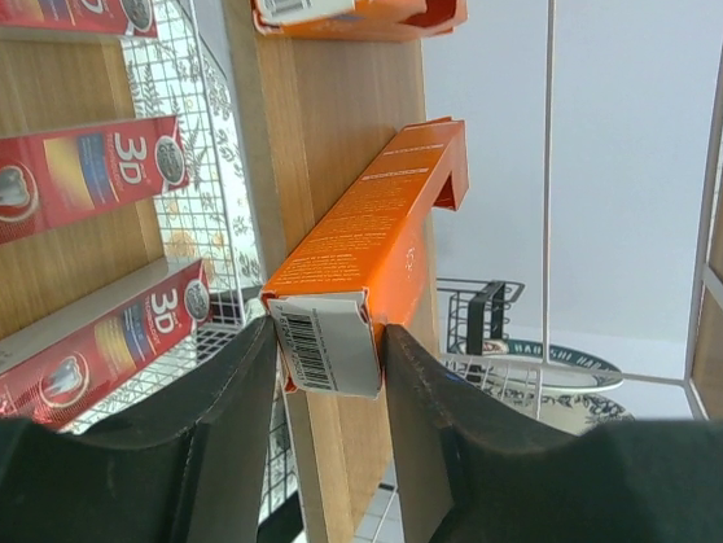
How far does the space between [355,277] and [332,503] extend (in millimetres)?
105

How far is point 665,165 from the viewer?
663mm

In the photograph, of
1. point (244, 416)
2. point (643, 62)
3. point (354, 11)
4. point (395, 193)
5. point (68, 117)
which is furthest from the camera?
point (643, 62)

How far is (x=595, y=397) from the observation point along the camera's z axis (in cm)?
65.6

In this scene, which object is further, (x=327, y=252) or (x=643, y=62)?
(x=643, y=62)

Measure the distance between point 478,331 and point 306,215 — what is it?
417 millimetres

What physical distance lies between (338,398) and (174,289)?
0.240m

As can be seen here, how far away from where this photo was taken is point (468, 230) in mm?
724

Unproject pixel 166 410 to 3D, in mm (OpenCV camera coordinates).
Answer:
(-32, 23, 81)

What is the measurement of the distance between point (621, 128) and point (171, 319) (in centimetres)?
58.5

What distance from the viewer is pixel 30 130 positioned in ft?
1.022

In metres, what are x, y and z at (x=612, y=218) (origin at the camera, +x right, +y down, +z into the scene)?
(0.346, -0.073, 0.718)

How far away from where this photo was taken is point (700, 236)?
28.7 cm

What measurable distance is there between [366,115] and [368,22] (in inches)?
2.20

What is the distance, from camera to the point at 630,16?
59.0 cm

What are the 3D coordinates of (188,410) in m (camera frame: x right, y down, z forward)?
(-0.028, 0.023, 0.082)

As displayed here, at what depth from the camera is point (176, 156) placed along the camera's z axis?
38.6 cm

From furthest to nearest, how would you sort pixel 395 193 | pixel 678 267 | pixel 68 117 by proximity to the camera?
pixel 678 267, pixel 68 117, pixel 395 193

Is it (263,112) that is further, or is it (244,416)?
(263,112)

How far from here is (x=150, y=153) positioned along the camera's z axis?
361mm

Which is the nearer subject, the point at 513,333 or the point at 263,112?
the point at 263,112

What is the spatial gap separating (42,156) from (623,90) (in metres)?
0.630

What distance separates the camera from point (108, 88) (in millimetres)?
367
